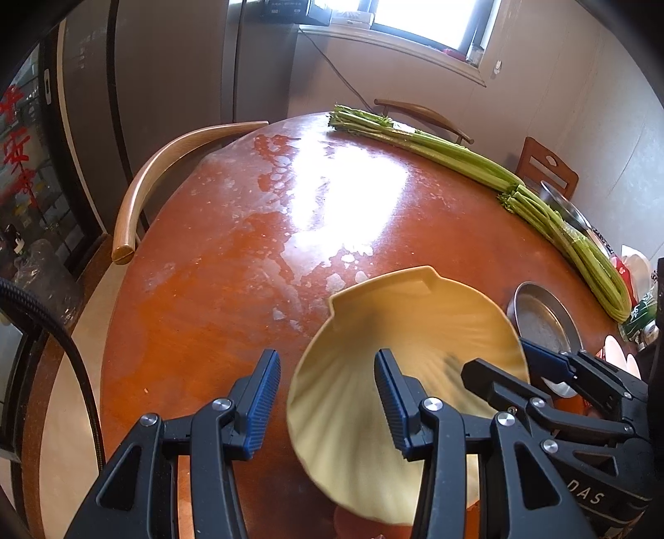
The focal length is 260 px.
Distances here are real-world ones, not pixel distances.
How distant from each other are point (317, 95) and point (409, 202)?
1.091 metres

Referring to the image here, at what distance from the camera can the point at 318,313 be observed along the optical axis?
179 millimetres

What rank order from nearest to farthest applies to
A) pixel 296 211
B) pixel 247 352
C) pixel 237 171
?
1. pixel 247 352
2. pixel 296 211
3. pixel 237 171

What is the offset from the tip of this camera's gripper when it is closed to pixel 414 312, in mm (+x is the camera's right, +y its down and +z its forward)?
(52, -21, 20)

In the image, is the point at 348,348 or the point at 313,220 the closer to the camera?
the point at 348,348

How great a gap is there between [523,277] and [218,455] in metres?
0.353

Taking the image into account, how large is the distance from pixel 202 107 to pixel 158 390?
0.739 m

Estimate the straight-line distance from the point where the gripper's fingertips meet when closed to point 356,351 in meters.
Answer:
0.016

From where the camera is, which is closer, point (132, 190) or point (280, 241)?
point (280, 241)

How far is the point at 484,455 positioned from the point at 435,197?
327mm

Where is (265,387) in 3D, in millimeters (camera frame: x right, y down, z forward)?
(-25, 38, 93)

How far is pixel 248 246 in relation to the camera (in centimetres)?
20.2

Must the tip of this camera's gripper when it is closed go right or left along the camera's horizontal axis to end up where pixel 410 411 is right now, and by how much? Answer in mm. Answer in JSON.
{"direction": "right", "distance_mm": 27}

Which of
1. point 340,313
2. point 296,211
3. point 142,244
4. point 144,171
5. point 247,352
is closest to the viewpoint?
point 340,313

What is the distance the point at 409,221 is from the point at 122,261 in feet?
1.160

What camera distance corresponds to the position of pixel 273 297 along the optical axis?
0.179 metres

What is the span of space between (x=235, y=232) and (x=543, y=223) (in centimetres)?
51.4

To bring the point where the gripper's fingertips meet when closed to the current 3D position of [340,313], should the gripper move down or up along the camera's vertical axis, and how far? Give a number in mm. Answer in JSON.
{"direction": "up", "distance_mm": 23}

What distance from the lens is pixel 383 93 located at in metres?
0.927

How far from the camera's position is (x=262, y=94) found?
27.76 inches

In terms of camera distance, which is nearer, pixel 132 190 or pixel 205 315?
pixel 205 315

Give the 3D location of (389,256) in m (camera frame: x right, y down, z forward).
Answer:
(0.055, -0.030, 0.226)

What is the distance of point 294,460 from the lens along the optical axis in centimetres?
12.0

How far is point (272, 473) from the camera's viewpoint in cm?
11.2

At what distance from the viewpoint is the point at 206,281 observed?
0.176m

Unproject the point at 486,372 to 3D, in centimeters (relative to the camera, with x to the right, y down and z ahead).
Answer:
(8.0, 4.2, 10.7)

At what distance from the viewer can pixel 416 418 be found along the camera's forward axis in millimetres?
71
